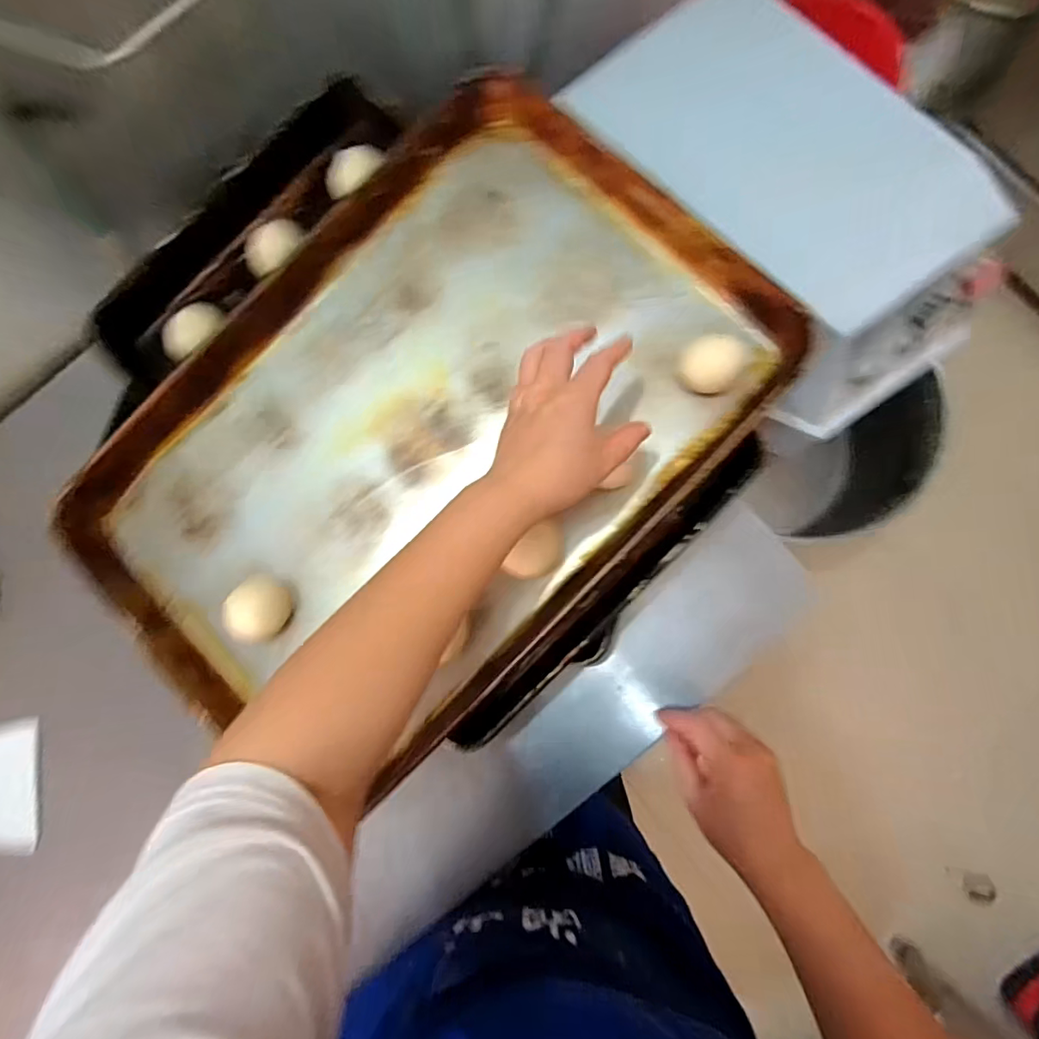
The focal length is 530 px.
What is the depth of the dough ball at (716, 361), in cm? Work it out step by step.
Edge pixels: (677, 363), (747, 363)
True span ≈ 6.0 cm
Apparent span = 747 - 677 = 70 px
Distance = focal length × true span / apparent span = 530 × 6.0 / 70 = 45.4 cm
